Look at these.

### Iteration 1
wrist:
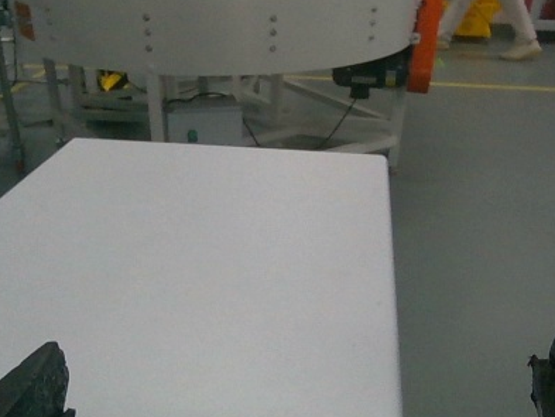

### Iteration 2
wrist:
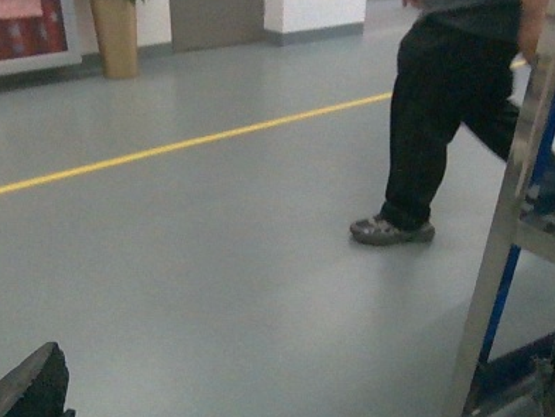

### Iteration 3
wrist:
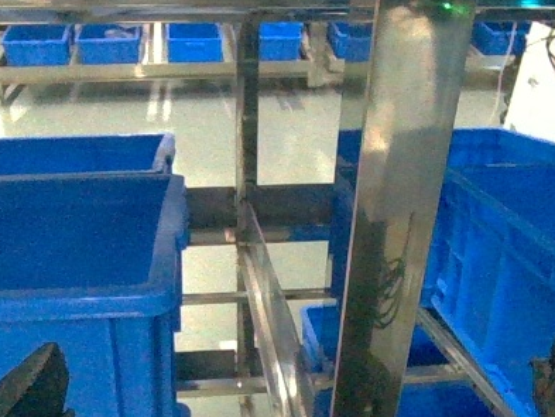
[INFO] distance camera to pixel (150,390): 38.2 cm
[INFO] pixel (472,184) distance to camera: 57.6 cm
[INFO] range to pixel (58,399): 9.4 cm
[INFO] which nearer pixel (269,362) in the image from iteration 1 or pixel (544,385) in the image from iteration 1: pixel (544,385) in the image from iteration 1
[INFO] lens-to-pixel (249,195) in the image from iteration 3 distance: 105.6 cm
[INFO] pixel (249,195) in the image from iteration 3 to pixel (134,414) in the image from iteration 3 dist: 69.2 cm
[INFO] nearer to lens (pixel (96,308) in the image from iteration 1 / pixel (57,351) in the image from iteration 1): pixel (57,351) in the image from iteration 1
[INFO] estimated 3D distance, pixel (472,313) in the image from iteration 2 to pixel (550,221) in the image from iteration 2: 18.2 cm
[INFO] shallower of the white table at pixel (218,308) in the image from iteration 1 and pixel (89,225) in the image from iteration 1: the white table at pixel (218,308) in the image from iteration 1
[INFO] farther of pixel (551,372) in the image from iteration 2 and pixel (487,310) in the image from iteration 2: pixel (487,310) in the image from iteration 2
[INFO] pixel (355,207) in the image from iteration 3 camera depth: 24.3 cm
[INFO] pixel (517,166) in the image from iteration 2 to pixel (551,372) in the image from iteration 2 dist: 74.5 cm
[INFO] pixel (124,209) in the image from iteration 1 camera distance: 69.8 cm
